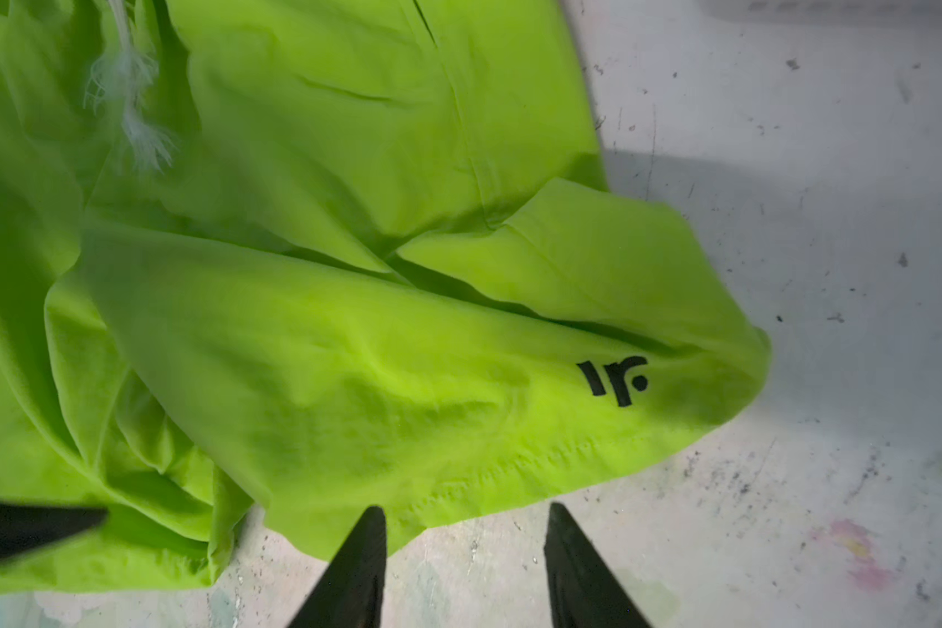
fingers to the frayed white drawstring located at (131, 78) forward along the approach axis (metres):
0.204
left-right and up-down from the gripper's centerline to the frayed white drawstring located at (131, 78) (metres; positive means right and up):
(-0.197, +0.103)
